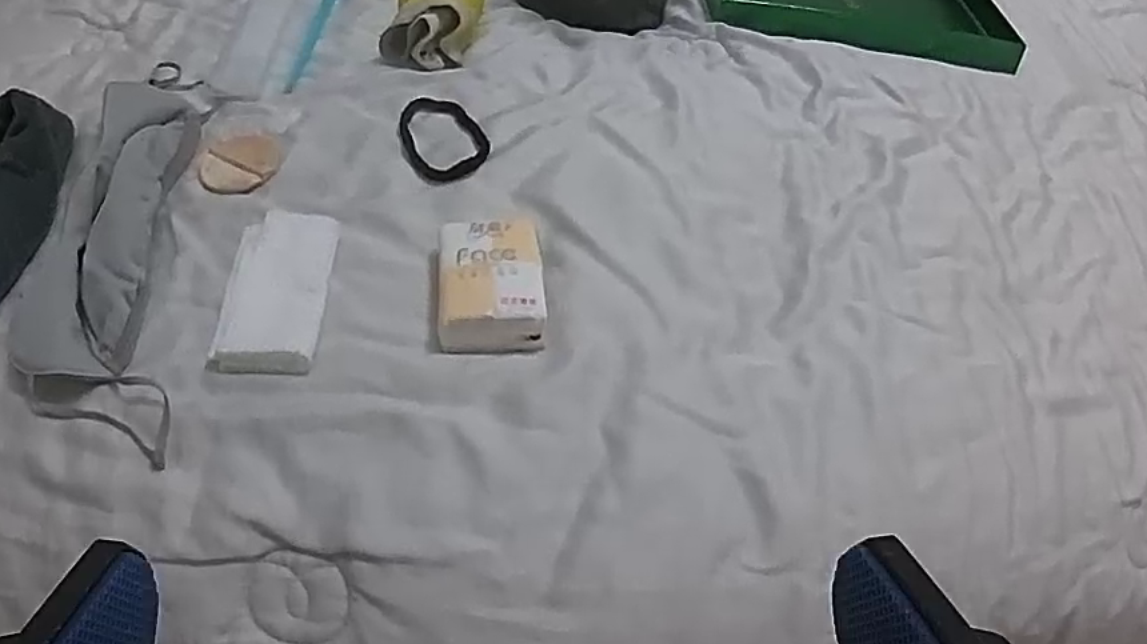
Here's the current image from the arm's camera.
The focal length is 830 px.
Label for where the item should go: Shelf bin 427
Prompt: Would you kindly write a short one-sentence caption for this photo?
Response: Assorted small personal items are laid out on a wrinkled white bedspread.

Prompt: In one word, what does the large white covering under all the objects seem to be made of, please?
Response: Fabric

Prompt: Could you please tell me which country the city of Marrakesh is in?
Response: Morocco

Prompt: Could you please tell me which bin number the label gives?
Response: Bin 427

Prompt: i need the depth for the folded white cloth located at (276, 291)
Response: approx. 18.4 inches

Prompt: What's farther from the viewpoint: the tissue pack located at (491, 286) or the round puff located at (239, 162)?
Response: the round puff

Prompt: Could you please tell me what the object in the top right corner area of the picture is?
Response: A green tray

